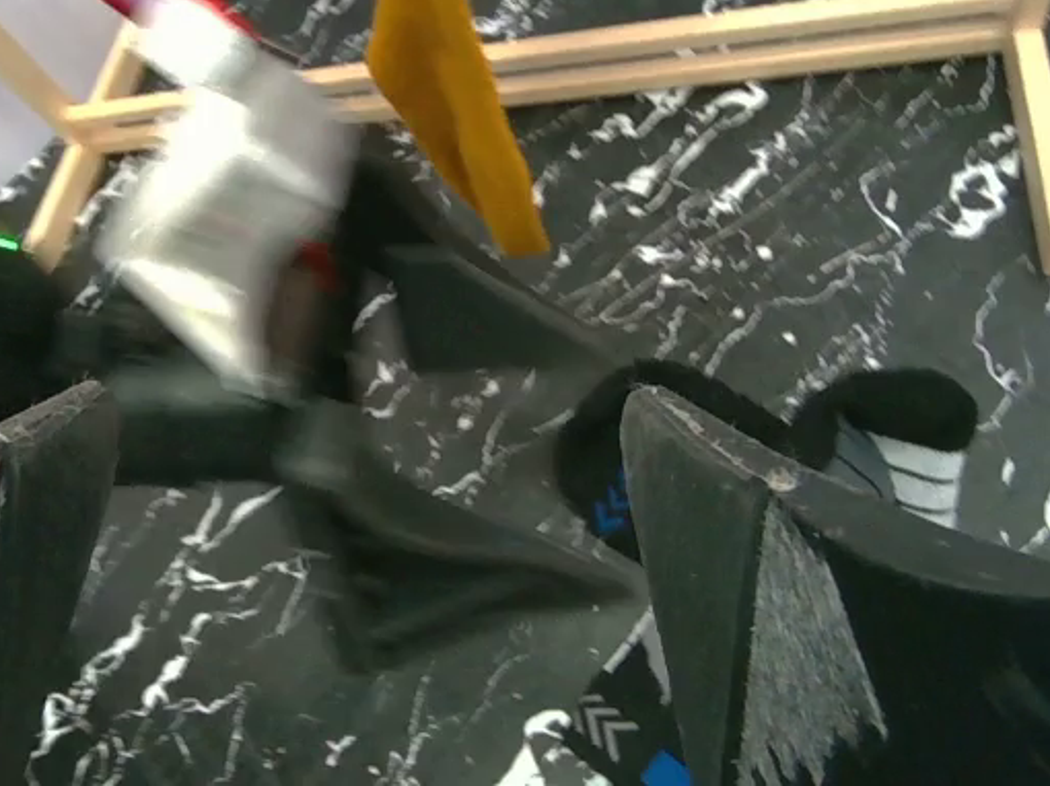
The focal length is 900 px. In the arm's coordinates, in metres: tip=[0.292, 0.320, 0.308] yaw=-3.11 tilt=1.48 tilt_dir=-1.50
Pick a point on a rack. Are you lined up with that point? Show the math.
Rack: at (927, 23)
Going straight down, the gripper lands at: (552, 605)
Error right in the image ≈ 0.195 m
Error up in the image ≈ 0.297 m
Image right, in the arm's axes = (cos(yaw), sin(yaw)) = (cos(-3.11), sin(-3.11)) = (-1.000, -0.032)
Image up, in the arm's axes = (-sin(yaw), cos(yaw)) = (0.032, -1.000)
Move = error right · image right + error up · image up = 0.195 · (-1.000, -0.032) + 0.297 · (0.032, -1.000) = (-0.185, -0.303) m
Goal = tip + move = (0.292, 0.320) + (-0.185, -0.303) = (0.107, 0.017) m
Length of the move = √((-0.185)² + (-0.303)²) = 0.355 m
Lined up (within 0.02 m)? 0.355 ≥ 0.02, so no
